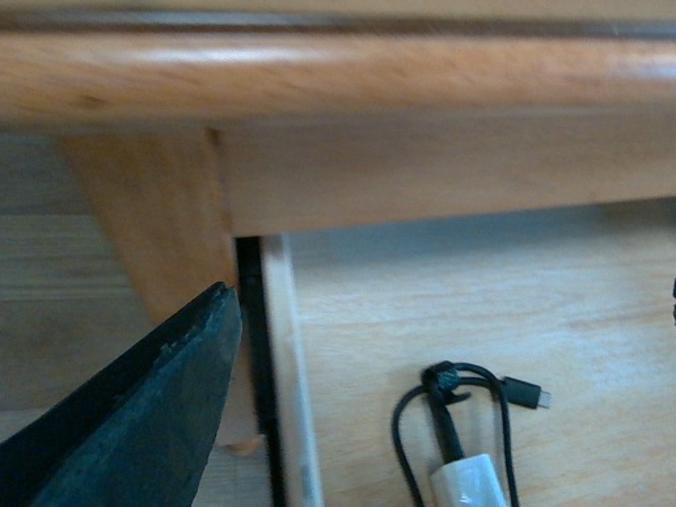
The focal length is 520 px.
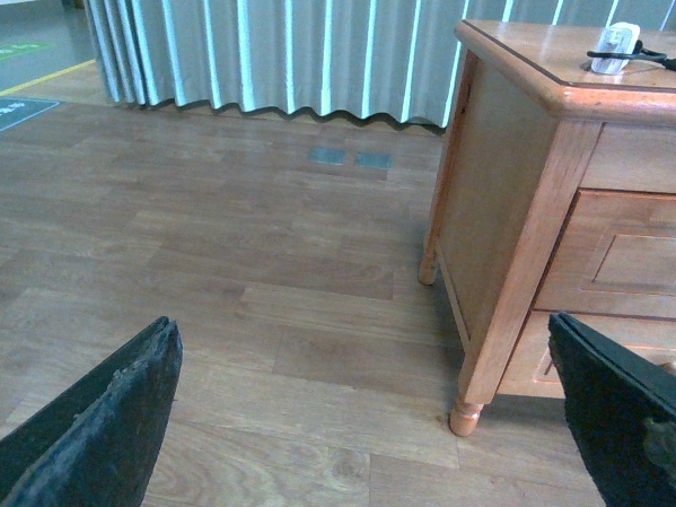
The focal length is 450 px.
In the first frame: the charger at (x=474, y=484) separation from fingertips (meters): 0.179
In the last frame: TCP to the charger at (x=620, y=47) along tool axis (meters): 0.342
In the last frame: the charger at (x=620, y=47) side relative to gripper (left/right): right
